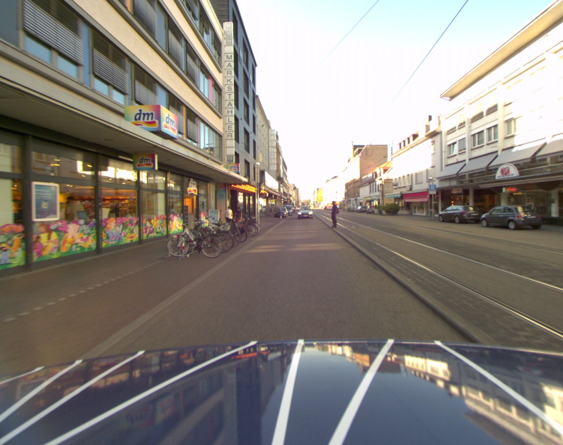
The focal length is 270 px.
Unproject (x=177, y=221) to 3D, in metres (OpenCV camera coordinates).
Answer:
(-5.17, -0.10, 13.96)

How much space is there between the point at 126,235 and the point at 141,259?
6.21 feet

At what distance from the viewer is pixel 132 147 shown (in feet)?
27.2

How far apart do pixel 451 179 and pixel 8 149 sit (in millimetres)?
32702

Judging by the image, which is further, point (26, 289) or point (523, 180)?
point (523, 180)

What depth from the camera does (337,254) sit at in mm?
9004

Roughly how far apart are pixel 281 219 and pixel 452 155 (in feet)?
69.5

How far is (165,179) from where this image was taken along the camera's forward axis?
12676mm

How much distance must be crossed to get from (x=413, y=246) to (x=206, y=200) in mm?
13334

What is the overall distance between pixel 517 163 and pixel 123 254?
2473cm

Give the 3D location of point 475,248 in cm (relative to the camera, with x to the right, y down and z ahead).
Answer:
(696, 91, 903)

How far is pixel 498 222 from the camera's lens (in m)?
16.1

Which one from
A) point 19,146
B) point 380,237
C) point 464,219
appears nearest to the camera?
point 19,146

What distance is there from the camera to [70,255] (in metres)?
7.86

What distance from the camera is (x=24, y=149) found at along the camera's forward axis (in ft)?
21.2

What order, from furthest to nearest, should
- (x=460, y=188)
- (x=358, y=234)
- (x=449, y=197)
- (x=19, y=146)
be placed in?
(x=449, y=197) > (x=460, y=188) > (x=358, y=234) > (x=19, y=146)

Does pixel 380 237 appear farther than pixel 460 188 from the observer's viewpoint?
No

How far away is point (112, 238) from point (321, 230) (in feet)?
39.6

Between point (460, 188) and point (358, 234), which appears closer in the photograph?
point (358, 234)

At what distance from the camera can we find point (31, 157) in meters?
6.72

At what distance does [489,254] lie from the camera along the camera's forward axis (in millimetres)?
7882

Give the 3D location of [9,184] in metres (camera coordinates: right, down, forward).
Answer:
(-5.89, -0.86, 6.25)

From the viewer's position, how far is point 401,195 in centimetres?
4312
